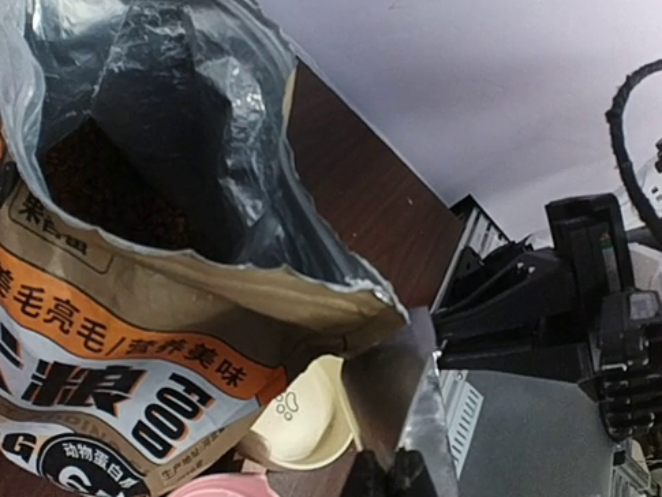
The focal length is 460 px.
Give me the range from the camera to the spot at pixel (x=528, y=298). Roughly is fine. 177 mm
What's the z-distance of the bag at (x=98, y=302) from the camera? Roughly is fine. 127 mm
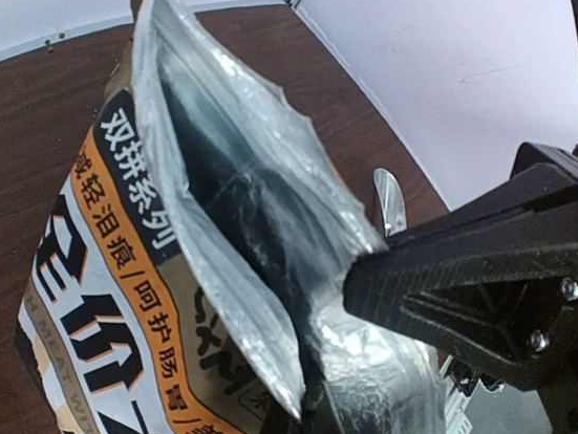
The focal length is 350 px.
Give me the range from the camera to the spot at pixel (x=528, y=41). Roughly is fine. 439 mm
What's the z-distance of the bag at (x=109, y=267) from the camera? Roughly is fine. 108 mm
